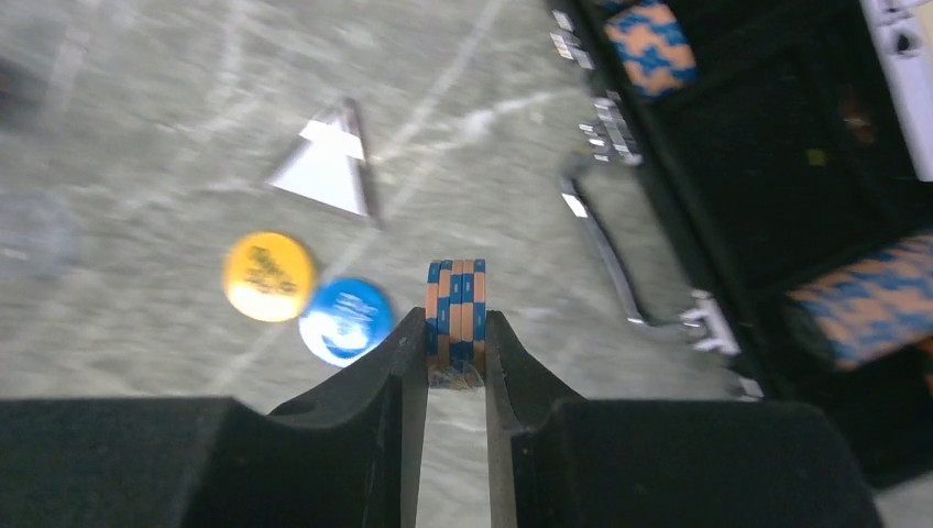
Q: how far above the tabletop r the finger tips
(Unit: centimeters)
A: About 10.7 centimeters.
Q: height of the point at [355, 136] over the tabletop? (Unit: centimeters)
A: About 0.0 centimeters.
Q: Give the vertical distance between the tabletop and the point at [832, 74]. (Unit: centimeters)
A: About 1.8 centimeters.
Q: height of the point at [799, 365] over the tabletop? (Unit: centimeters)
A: About 1.9 centimeters.
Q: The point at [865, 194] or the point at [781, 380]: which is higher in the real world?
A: The point at [781, 380].
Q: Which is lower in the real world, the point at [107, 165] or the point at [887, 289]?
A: The point at [107, 165].
